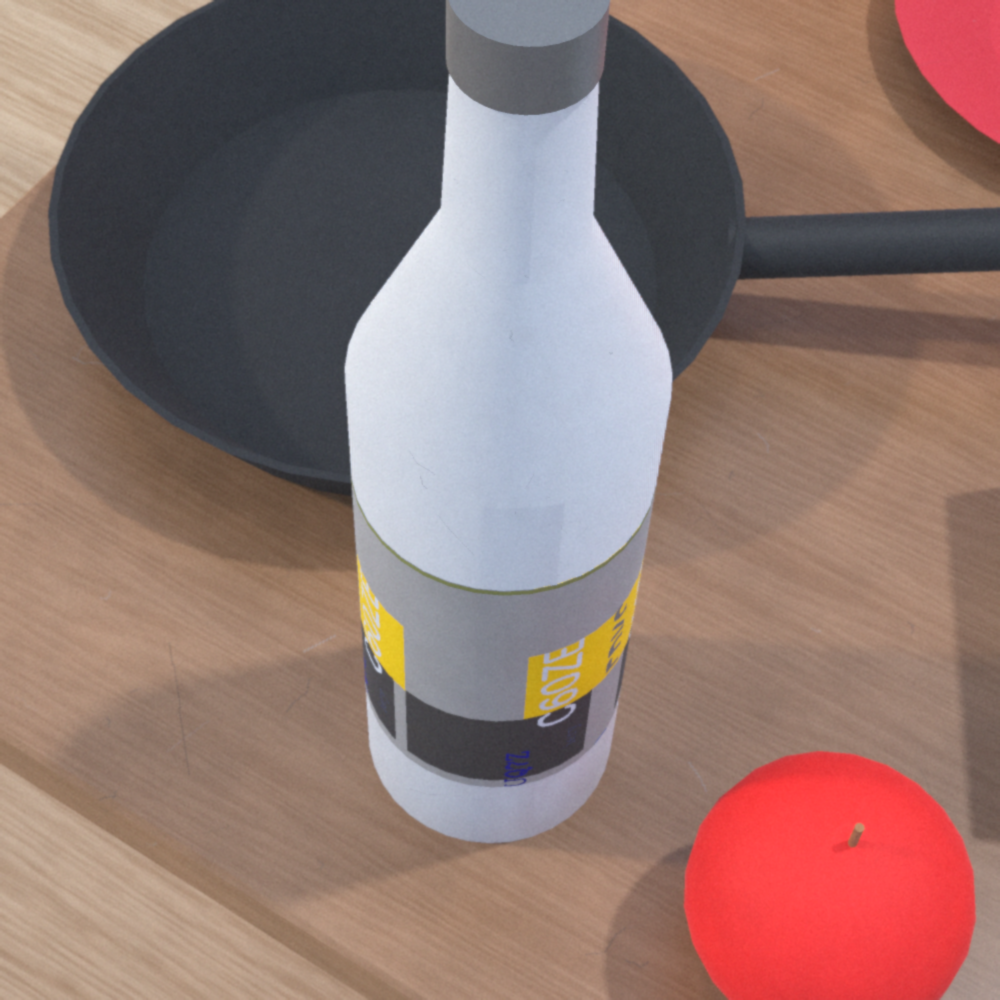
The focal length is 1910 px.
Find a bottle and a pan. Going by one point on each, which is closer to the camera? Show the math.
Bottle: pixel (505, 446), depth ≈ 41.5 cm
Pan: pixel (333, 176), depth ≈ 72.0 cm
Compare the depths: 41.5 < 72.0
Closer to the camera: bottle
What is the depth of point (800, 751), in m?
0.598
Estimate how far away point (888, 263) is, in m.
0.650
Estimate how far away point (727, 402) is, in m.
0.672
